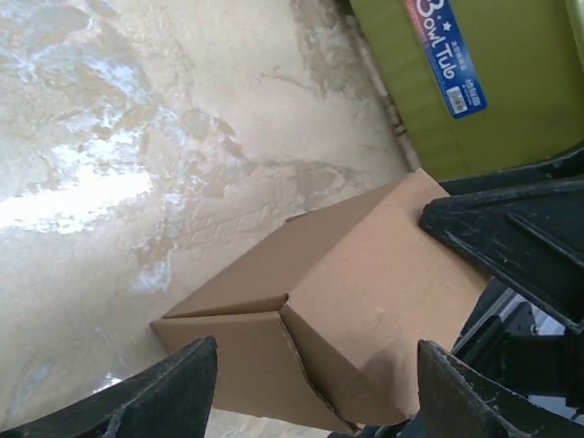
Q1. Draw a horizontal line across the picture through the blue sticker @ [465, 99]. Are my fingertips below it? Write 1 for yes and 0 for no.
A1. 1

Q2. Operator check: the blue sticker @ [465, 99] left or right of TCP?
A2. right

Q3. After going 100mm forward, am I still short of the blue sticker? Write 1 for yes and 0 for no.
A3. 1

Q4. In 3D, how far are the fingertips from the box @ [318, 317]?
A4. 11mm

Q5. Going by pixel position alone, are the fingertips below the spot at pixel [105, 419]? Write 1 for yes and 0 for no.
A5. 0

